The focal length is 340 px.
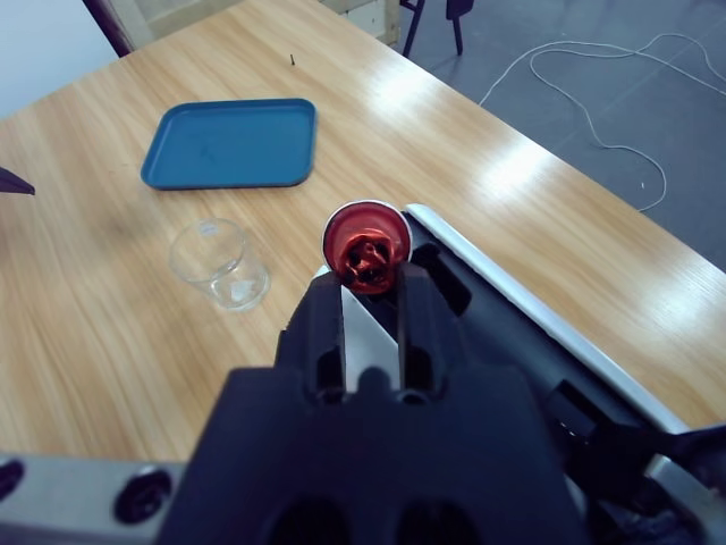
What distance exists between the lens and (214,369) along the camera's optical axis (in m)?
0.35

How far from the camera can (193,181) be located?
1.532 ft

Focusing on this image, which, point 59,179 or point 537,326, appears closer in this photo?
point 537,326

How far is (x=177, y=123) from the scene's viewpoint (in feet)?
1.71

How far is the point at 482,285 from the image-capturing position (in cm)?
14.8

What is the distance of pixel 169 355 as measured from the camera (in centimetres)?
36.1

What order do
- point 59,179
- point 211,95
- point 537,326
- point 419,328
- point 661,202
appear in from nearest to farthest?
point 419,328, point 537,326, point 59,179, point 211,95, point 661,202

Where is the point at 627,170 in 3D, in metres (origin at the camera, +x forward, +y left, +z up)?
(1.462, -1.119, 0.516)

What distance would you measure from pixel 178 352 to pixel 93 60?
2.208 feet

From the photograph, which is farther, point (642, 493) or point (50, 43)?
point (50, 43)

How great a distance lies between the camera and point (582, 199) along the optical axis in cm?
43.5

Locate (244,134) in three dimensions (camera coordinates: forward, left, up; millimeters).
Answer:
(505, 192, 231)

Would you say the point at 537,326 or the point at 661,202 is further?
the point at 661,202

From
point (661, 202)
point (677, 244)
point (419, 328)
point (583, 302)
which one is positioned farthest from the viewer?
point (661, 202)

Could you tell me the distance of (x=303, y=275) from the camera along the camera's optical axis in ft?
1.31

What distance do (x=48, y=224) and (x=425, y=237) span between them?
1.809 feet

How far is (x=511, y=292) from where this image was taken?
5.81 inches

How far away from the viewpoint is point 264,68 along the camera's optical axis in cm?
57.8

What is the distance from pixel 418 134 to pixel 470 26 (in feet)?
6.71

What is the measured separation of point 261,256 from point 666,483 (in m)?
0.40

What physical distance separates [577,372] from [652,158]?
190.3 centimetres

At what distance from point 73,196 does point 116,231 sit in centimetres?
10.8

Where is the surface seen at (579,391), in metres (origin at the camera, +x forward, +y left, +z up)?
(0.125, -0.077, -0.038)
